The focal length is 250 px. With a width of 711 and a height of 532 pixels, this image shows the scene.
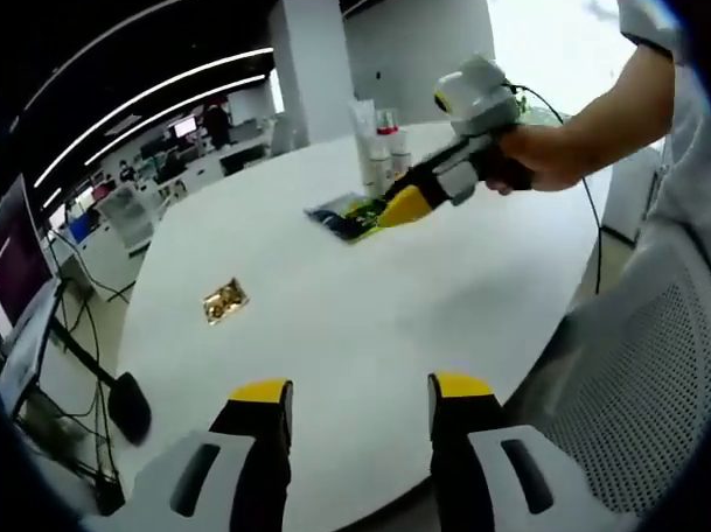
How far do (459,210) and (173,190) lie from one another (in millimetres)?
2471

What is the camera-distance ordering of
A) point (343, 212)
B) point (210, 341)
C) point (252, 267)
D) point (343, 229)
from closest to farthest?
point (210, 341)
point (252, 267)
point (343, 229)
point (343, 212)

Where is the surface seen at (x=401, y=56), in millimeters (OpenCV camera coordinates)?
(533, -2545, 2168)

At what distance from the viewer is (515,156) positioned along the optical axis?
16.9 cm

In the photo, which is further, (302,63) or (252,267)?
(302,63)

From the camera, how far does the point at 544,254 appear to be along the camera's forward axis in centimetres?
26.2

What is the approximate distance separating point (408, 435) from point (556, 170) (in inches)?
10.06

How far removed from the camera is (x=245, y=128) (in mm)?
2948

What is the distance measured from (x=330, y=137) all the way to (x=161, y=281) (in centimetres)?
278.8

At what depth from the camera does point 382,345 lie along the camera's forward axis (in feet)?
0.702

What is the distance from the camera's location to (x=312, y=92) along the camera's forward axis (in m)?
2.277

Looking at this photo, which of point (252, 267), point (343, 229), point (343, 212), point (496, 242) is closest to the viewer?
point (496, 242)

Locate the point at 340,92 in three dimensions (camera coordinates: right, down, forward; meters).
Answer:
(-0.194, -2.065, 2.429)

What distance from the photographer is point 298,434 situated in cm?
15.7

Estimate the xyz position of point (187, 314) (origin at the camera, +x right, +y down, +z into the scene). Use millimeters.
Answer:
(-236, 68, 285)

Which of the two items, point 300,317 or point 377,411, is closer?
point 377,411

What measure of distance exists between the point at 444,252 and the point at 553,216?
252 millimetres

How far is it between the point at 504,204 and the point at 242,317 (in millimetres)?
453

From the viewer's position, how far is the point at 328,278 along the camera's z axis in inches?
11.78

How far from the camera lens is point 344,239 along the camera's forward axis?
0.358 m

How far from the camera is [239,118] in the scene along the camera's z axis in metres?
3.894

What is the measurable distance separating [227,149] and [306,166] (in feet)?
7.418

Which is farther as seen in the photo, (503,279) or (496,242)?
(496,242)
